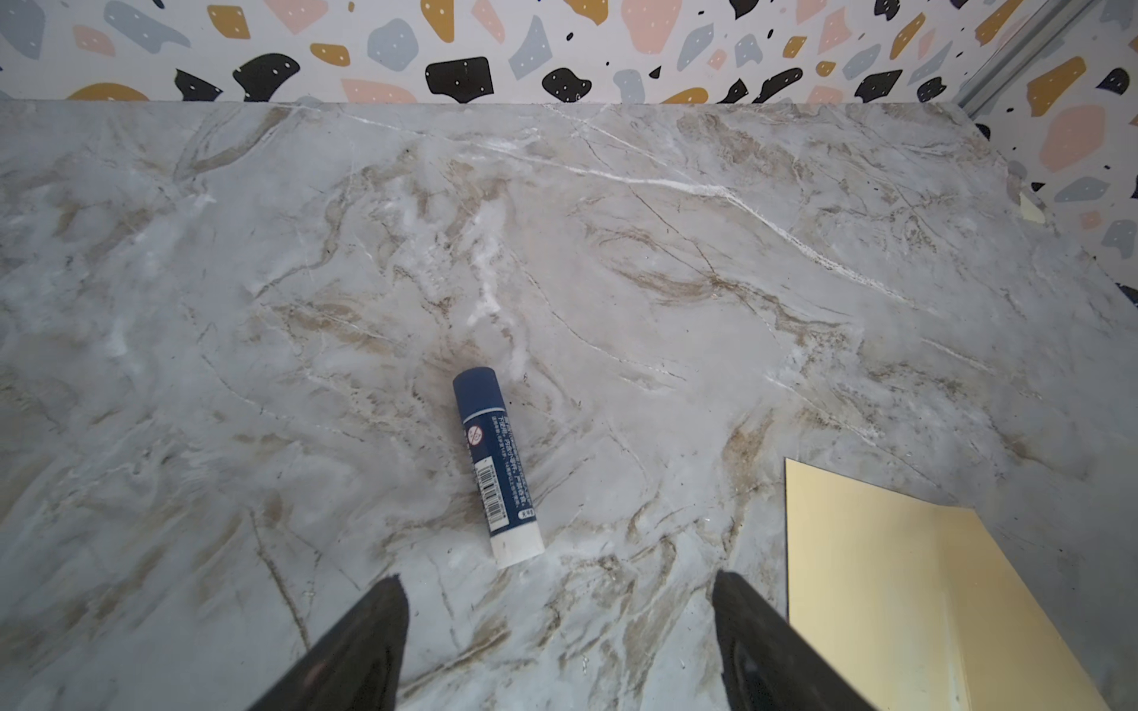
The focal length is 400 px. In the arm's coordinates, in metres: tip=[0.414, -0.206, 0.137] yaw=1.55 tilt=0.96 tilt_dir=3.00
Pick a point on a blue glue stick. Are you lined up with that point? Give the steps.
Blue glue stick: at (495, 468)
Where the gripper would land if lowered straight down: (514, 603)
Gap right in the picture ≈ -0.014 m
Gap up in the picture ≈ 0.056 m
Picture right, in the arm's axes = (cos(yaw), sin(yaw)) = (cos(1.55), sin(1.55)) = (0.021, 1.000)
Picture up, in the arm's axes = (-sin(yaw), cos(yaw)) = (-1.000, 0.021)
Move = gap right × picture right + gap up × picture up = -0.014 × (0.021, 1.000) + 0.056 × (-1.000, 0.021) = (-0.056, -0.013) m
Goal = tip + move = (0.414, -0.206) + (-0.056, -0.013) = (0.358, -0.219) m
Distance to move = √((-0.056)² + (-0.013)²) = 0.057 m
Lined up (within 0.02 m)? 0.057 ≥ 0.02, so no
